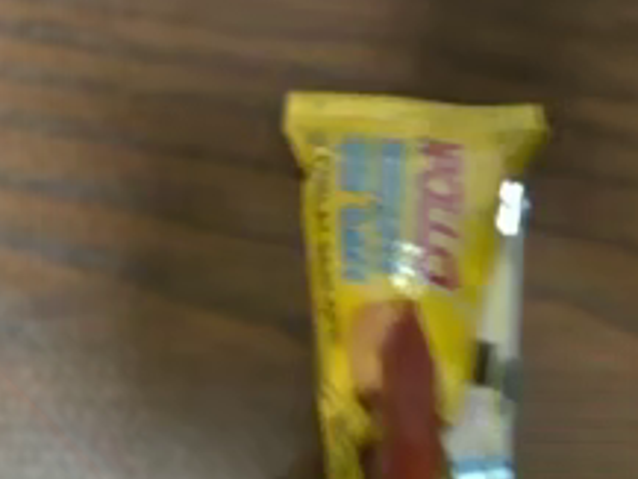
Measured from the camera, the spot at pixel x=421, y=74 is 21 centimeters away.
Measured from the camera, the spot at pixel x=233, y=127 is 21 centimeters away.
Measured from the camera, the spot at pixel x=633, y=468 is 21 centimeters away.
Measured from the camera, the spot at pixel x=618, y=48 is 22 centimeters away.
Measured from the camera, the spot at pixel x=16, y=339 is 20 centimeters away.
